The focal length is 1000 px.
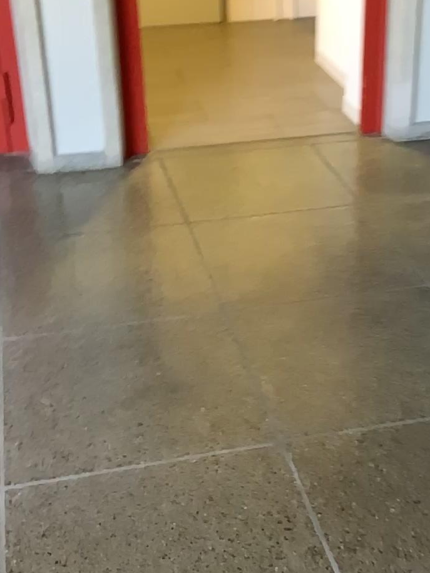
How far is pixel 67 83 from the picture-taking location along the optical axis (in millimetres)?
4055

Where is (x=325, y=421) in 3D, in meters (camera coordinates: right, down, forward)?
(0.28, 0.34, 2.55)

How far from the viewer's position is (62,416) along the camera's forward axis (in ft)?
8.57

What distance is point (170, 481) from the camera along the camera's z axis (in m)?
2.37

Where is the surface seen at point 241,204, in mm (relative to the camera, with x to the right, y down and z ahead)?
(101, -311, 3803)

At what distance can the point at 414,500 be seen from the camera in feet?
7.42

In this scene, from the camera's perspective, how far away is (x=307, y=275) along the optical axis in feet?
10.7

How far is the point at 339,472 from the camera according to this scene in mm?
2365

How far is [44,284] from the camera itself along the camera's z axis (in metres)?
3.26

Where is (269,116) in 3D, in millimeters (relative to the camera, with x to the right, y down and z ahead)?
(259, -809, 4706)

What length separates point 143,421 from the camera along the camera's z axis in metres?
2.59

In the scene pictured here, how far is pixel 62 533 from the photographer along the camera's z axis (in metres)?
2.22
